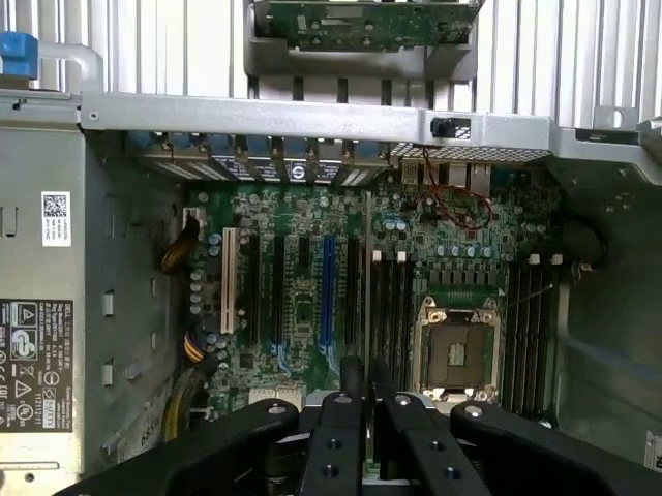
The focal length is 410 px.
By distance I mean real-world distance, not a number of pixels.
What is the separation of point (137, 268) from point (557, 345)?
349 millimetres

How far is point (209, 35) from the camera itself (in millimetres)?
350

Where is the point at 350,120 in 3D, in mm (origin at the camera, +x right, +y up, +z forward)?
(10, 63, 193)

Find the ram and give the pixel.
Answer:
(367, 268)

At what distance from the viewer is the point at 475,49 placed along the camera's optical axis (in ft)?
1.198

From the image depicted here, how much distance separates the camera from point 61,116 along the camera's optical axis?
0.606ft

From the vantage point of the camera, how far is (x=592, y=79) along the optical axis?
37.8cm

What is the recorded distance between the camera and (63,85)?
341 millimetres

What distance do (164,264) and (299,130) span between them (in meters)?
0.144

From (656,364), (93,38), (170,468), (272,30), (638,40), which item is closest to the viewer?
(170,468)

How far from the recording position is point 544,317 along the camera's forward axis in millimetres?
357

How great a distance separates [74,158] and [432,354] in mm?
296

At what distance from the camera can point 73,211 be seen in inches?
7.53

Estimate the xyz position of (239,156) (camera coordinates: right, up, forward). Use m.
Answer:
(-0.051, 0.054, 0.229)

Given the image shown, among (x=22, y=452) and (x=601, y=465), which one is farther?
(x=22, y=452)

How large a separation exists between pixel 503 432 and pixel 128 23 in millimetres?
406

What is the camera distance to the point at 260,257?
1.115ft

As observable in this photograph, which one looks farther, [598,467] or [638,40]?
[638,40]
